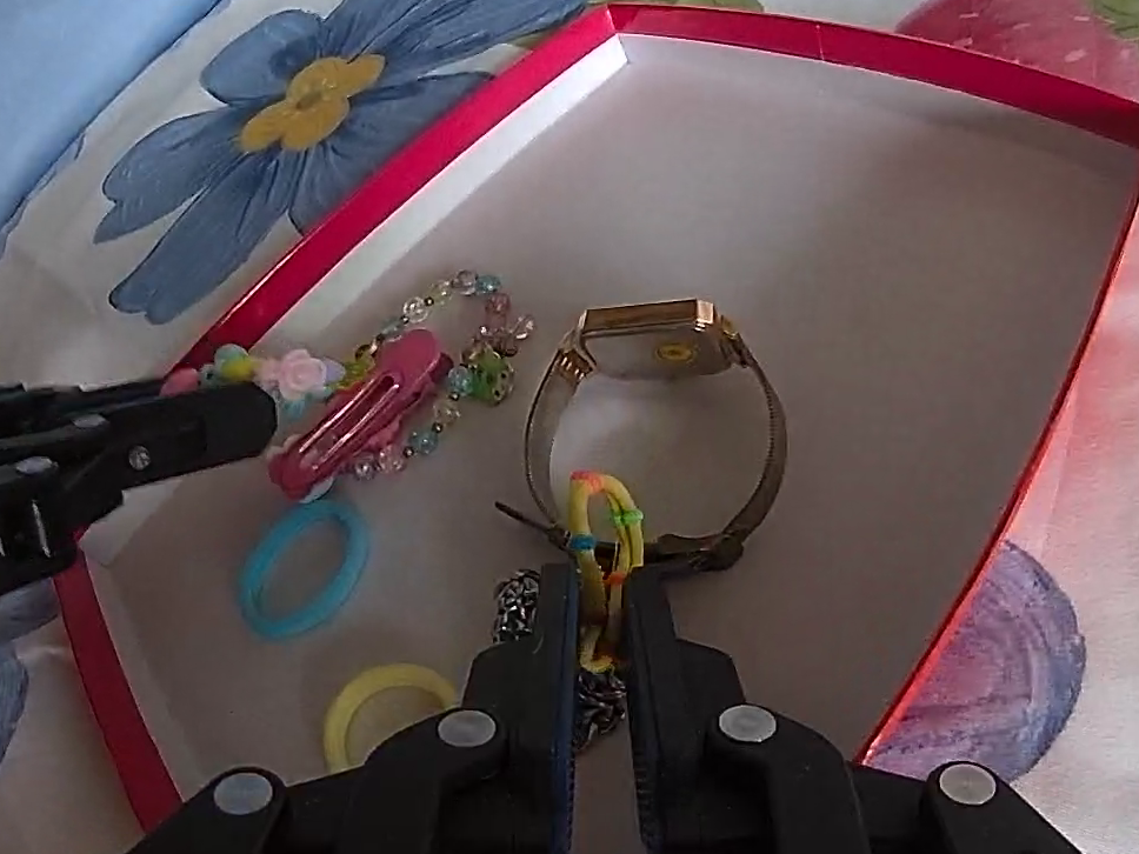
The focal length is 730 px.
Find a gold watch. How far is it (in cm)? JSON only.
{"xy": [664, 346], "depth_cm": 16.2}
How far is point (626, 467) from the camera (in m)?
0.162
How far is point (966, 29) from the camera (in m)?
0.221
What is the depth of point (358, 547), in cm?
17.0
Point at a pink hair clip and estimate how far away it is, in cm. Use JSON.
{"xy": [364, 428], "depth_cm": 18.8}
